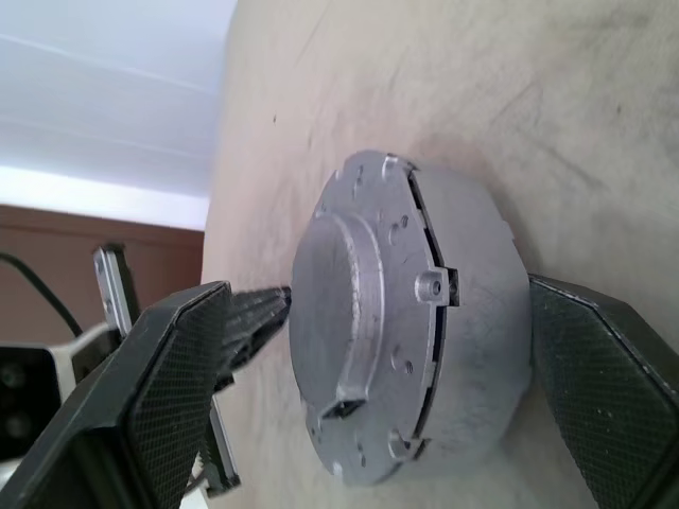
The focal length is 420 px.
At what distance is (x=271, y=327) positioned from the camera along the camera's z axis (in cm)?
15.9

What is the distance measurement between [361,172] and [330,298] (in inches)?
1.47

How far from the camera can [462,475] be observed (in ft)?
0.381

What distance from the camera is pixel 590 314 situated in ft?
0.235

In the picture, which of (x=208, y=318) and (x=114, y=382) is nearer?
(x=114, y=382)

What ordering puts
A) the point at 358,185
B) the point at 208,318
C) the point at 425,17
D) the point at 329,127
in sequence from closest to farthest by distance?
the point at 208,318, the point at 358,185, the point at 425,17, the point at 329,127

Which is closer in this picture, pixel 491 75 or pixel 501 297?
pixel 501 297

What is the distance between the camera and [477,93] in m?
0.133

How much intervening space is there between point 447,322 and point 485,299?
10 mm

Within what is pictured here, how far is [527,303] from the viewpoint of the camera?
0.291ft

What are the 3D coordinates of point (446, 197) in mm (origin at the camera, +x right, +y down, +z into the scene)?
(26, -13, 96)

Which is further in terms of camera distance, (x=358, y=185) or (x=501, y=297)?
(x=358, y=185)

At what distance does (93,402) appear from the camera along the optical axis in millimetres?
59

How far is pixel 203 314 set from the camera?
0.271 feet

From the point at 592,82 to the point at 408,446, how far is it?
0.309 ft

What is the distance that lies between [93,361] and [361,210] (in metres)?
0.140

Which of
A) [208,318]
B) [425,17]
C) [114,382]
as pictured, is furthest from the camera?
[425,17]

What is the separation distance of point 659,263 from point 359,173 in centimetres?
7.4

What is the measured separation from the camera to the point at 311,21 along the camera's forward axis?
0.966 ft

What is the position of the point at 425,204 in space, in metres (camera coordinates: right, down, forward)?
(0.020, -0.011, 0.093)

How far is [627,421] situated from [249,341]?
12.0 cm

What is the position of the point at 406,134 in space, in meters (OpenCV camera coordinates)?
(0.029, -0.048, 0.168)

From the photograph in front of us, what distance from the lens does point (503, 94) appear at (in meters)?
0.123
